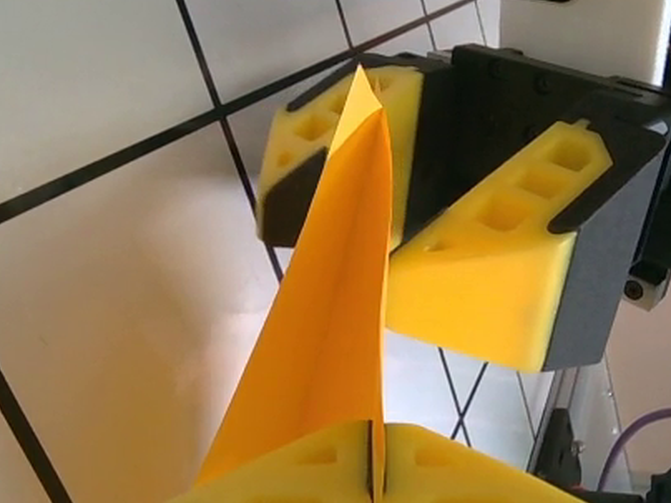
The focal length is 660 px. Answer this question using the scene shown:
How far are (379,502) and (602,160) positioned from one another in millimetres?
100

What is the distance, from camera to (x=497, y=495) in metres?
0.07

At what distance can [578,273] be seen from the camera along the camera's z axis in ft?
0.44

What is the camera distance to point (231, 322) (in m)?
0.21

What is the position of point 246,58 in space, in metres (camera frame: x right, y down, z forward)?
(-0.030, -0.066, 0.225)

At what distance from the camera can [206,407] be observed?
19.6 centimetres

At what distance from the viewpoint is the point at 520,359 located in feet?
0.45

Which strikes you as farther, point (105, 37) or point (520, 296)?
point (105, 37)

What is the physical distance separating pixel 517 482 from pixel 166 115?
152 millimetres

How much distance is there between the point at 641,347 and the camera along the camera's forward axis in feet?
2.28

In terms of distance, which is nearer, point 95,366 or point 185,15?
point 95,366

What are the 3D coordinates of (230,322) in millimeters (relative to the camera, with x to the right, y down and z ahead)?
(-32, 22, 207)

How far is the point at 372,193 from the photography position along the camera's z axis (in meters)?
0.12

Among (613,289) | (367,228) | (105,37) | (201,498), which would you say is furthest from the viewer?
(105,37)

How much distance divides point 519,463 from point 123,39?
1.209 feet

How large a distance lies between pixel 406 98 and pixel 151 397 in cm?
10.5

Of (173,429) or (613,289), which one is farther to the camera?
(173,429)

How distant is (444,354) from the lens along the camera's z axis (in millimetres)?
344

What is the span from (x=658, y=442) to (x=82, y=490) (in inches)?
28.73

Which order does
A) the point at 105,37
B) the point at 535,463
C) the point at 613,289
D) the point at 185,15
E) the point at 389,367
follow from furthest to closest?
1. the point at 535,463
2. the point at 389,367
3. the point at 185,15
4. the point at 105,37
5. the point at 613,289

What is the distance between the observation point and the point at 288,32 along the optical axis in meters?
0.25

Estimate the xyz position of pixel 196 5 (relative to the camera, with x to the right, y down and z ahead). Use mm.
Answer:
(-44, -78, 205)

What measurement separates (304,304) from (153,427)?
0.08 metres
